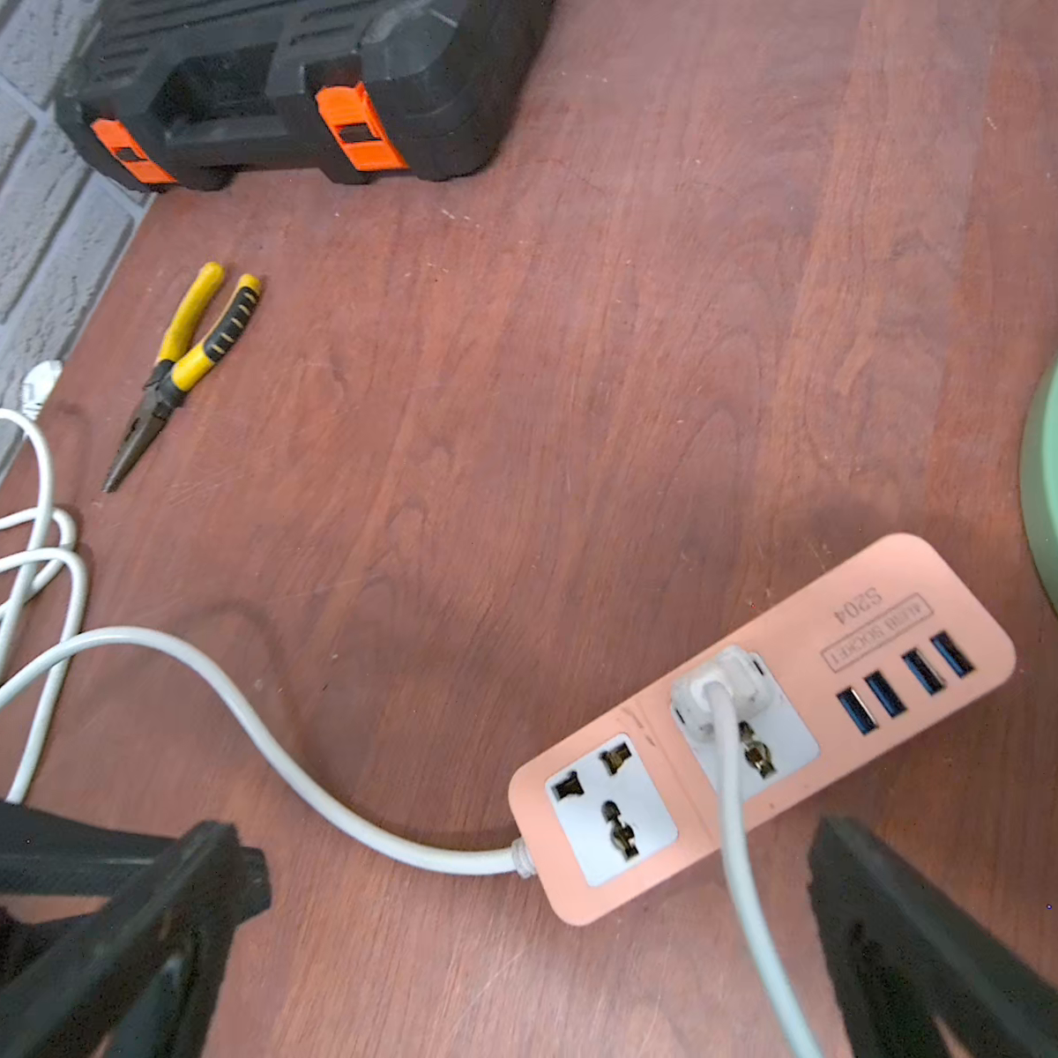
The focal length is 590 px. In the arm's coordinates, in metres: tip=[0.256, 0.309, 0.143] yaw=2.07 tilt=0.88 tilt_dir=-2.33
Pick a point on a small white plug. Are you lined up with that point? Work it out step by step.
Small white plug: pixel (723, 674)
Spot straight below the gripper: (651, 813)
Error right in the image: about 0.026 m
Error up in the image: about 0.038 m
Image right, in the arm's axes = (cos(yaw), sin(yaw)) = (cos(2.07), sin(2.07)) = (-0.479, 0.878)
Image up, in the arm's axes = (-sin(yaw), cos(yaw)) = (-0.878, -0.479)
Move = error right * image right + error up * image up = 0.026 * (-0.479, 0.878) + 0.038 * (-0.878, -0.479) = (-0.046, 0.005) m
Goal = tip + move = (0.256, 0.309) + (-0.046, 0.005) = (0.210, 0.314) m
Distance to move = sqrt((-0.046)^2 + 0.005^2) = 0.046 m
Lined up (within 0.02 m)? 0.046 >= 0.02, so no
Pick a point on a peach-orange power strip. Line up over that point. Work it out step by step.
Peach-orange power strip: pixel (766, 724)
Spot straight below the gripper: (651, 813)
Error right in the image: about 0.038 m
Error up in the image: about 0.025 m
Image right, in the arm's axes = (cos(yaw), sin(yaw)) = (cos(2.07), sin(2.07)) = (-0.479, 0.878)
Image up, in the arm's axes = (-sin(yaw), cos(yaw)) = (-0.878, -0.479)
Move = error right * image right + error up * image up = 0.038 * (-0.479, 0.878) + 0.025 * (-0.878, -0.479) = (-0.040, 0.021) m
Goal = tip + move = (0.256, 0.309) + (-0.040, 0.021) = (0.216, 0.330) m
Distance to move = sqrt((-0.040)^2 + 0.021^2) = 0.045 m
Lined up before the move (within 0.02 m)? 0.045 >= 0.02, so no
